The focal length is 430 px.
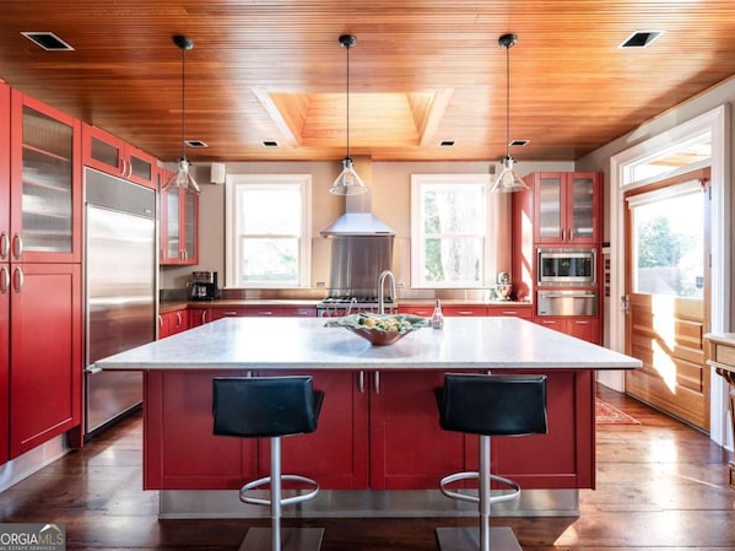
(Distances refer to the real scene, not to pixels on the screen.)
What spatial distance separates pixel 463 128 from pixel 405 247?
5.63ft

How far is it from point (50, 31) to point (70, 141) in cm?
72

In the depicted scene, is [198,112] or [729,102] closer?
[729,102]

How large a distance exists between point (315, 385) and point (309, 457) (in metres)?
0.36

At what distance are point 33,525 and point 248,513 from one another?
3.44ft

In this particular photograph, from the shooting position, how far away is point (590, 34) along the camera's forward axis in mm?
2447

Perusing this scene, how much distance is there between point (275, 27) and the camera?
7.86 ft

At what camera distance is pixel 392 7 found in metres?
2.21

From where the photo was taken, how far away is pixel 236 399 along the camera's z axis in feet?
5.51

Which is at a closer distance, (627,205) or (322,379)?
(322,379)

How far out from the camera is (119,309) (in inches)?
137

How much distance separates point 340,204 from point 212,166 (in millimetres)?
1630

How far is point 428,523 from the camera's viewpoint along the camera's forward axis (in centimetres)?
218

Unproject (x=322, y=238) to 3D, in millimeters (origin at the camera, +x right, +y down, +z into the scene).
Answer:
(-564, -461, 5394)

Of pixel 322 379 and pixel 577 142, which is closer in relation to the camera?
pixel 322 379

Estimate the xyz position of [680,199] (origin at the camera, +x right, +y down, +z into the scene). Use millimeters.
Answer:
(2632, -640, 3576)

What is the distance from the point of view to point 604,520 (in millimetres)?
2181

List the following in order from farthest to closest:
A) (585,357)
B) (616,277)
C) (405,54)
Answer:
1. (616,277)
2. (405,54)
3. (585,357)

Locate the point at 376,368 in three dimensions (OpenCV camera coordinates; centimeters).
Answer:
(4, 38, 175)

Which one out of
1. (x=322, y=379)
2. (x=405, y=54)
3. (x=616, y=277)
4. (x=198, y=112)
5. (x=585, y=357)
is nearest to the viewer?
(x=585, y=357)

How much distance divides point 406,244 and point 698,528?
3830 mm

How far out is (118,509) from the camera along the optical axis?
233 cm

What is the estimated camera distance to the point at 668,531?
2.07 metres
